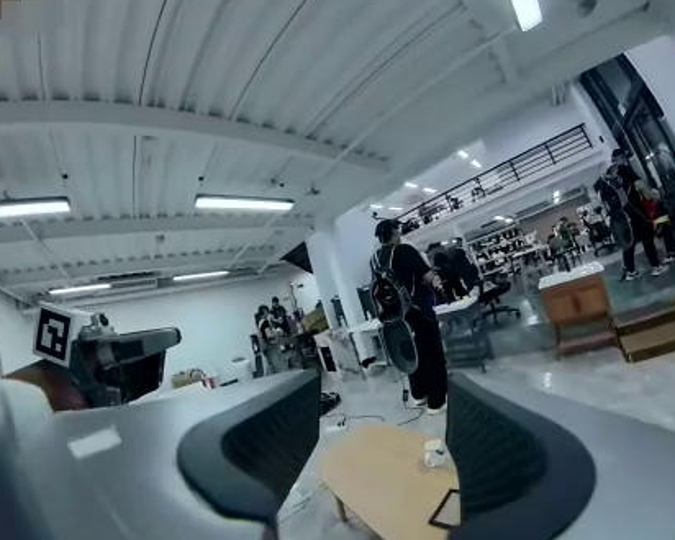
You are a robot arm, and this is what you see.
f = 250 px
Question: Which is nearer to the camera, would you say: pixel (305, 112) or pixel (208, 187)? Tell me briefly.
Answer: Pixel (305, 112), it seems.

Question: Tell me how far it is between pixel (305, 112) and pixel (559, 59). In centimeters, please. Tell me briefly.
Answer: My estimate is 271cm.

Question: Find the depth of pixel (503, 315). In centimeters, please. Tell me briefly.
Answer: Close to 302cm.

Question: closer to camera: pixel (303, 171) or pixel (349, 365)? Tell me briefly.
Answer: Pixel (303, 171) is the nearer one.

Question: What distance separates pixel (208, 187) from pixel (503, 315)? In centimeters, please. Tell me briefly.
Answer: Best guess: 426cm.

